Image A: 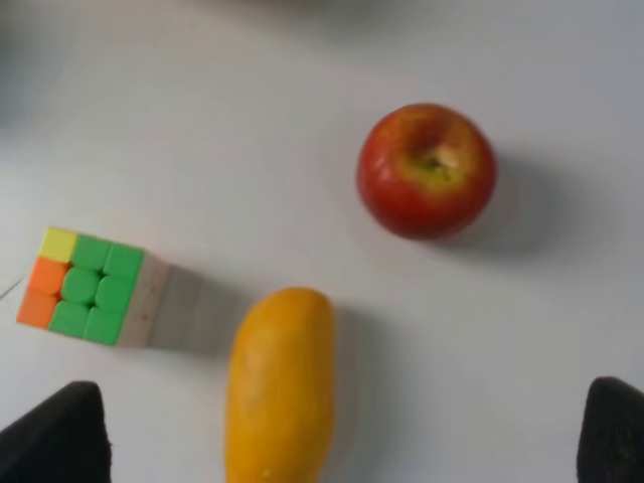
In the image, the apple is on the right.
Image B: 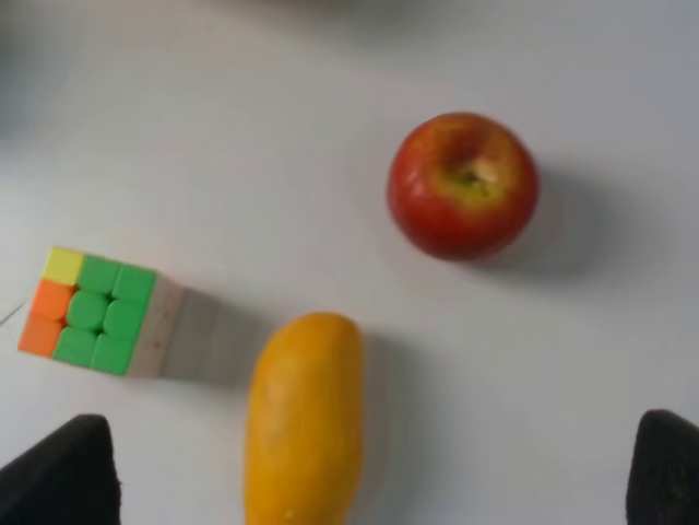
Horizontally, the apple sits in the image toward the right.
